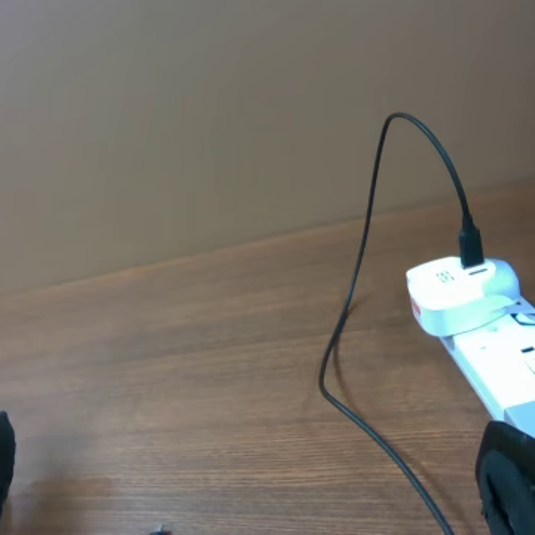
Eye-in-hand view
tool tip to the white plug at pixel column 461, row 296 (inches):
10.4
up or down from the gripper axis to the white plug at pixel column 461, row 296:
down
